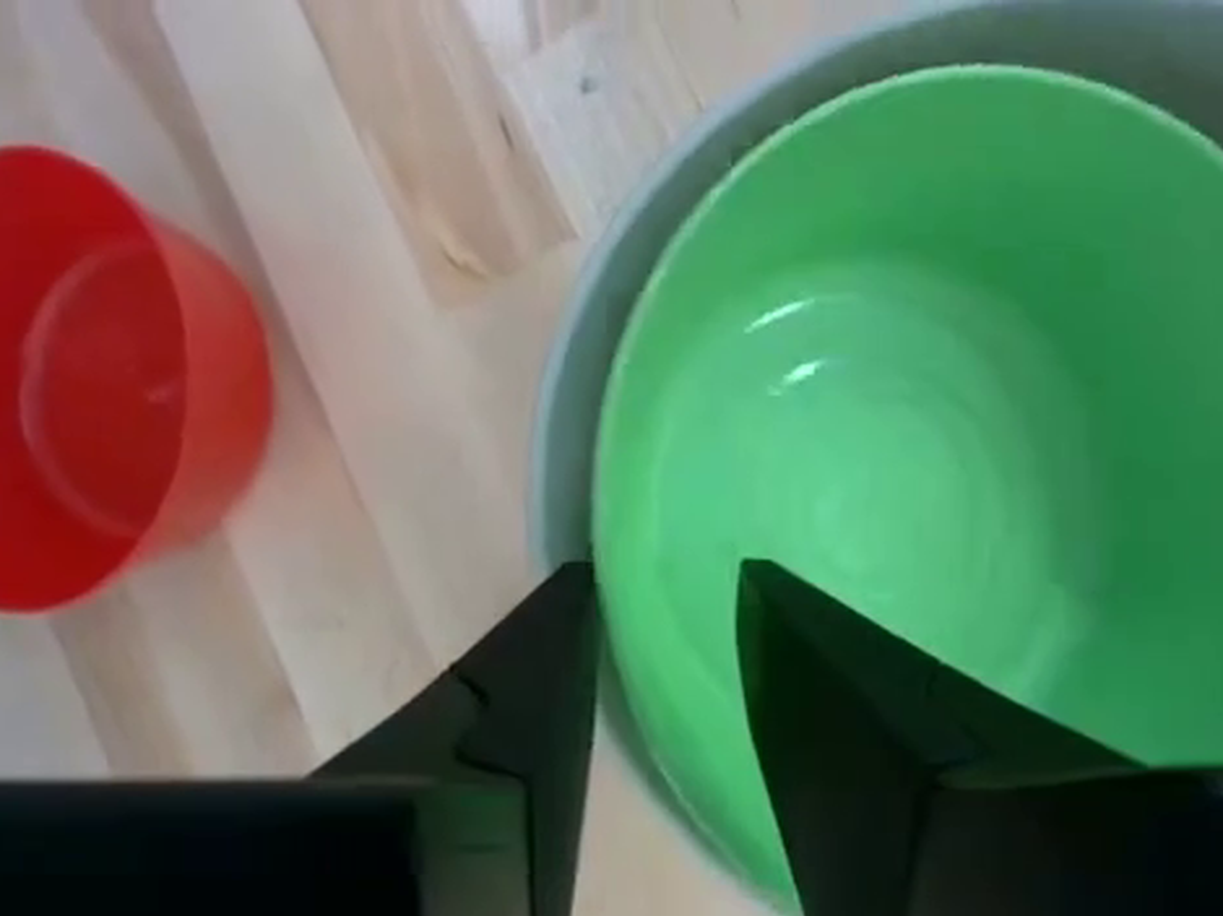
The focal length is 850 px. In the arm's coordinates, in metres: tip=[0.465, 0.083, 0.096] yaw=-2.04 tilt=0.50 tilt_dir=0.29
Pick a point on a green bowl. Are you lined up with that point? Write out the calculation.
Green bowl: at (997, 391)
Spot straight below the gripper: (797, 544)
Gap right in the image: about 0.040 m
Gap up in the image: about 0.032 m
Image right, in the arm's axes = (cos(yaw), sin(yaw)) = (cos(-2.04), sin(-2.04)) = (-0.452, -0.892)
Image up, in the arm's axes = (-sin(yaw), cos(yaw)) = (0.892, -0.452)
Move = gap right * image right + gap up * image up = 0.040 * (-0.452, -0.892) + 0.032 * (0.892, -0.452) = (0.010, -0.050) m
New position = tip + move = (0.465, 0.083) + (0.010, -0.050) = (0.475, 0.033) m
Distance to move = sqrt(0.010^2 + (-0.050)^2) = 0.051 m
Lined up (within 0.02 m)? 0.051 >= 0.02, so no
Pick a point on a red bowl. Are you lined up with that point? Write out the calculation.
Red bowl: at (61, 376)
Spot straight below the gripper: (797, 544)
Gap right in the image: about -0.225 m
Gap up in the image: about 0.045 m
Image right, in the arm's axes = (cos(yaw), sin(yaw)) = (cos(-2.04), sin(-2.04)) = (-0.452, -0.892)
Image up, in the arm's axes = (-sin(yaw), cos(yaw)) = (0.892, -0.452)
Move = gap right * image right + gap up * image up = -0.225 * (-0.452, -0.892) + 0.045 * (0.892, -0.452) = (0.142, 0.180) m
New position = tip + move = (0.465, 0.083) + (0.142, 0.180) = (0.607, 0.263) m
Distance to move = sqrt(0.142^2 + 0.180^2) = 0.229 m
Lined up (within 0.02 m)? 0.229 >= 0.02, so no
